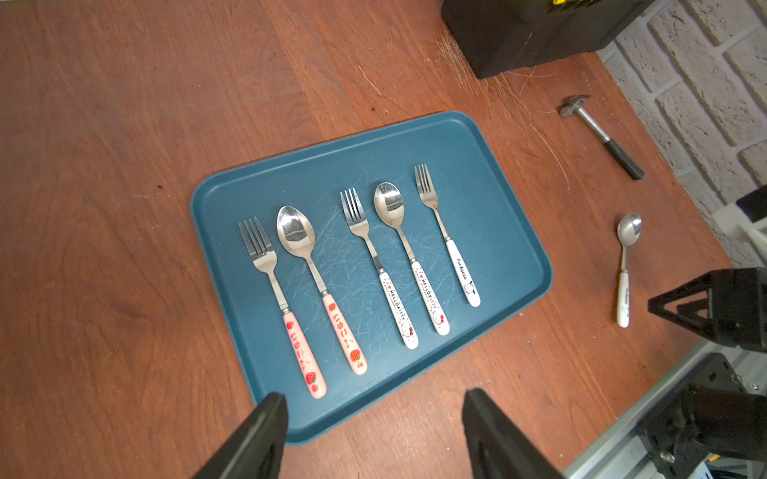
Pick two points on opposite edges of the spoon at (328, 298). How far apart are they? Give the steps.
Actual size ≈ 18.0 cm
Opposite edges: (282, 207), (365, 371)
Apparent size = √((365 - 282)² + (371 - 207)²) = 184 px
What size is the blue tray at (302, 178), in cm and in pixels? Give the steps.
Actual size ≈ 38.6 cm
Opposite edges: (228, 325), (506, 179)
Apparent size = √((506 - 228)² + (325 - 179)²) = 314 px
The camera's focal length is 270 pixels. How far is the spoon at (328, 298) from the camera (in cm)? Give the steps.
Distance from the camera = focal length · actual size / apparent size = 270 · 18.0 / 184 = 26.4 cm
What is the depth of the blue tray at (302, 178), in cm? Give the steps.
Distance from the camera = focal length · actual size / apparent size = 270 · 38.6 / 314 = 33.2 cm
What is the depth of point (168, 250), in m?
0.268
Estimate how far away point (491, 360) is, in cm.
31.9
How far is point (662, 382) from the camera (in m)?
0.369
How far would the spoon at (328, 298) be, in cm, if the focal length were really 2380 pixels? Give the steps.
Distance from the camera = focal length · actual size / apparent size = 2380 · 18.0 / 184 = 232.8 cm
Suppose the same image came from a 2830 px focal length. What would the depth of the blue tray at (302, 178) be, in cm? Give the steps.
Distance from the camera = focal length · actual size / apparent size = 2830 · 38.6 / 314 = 347.9 cm
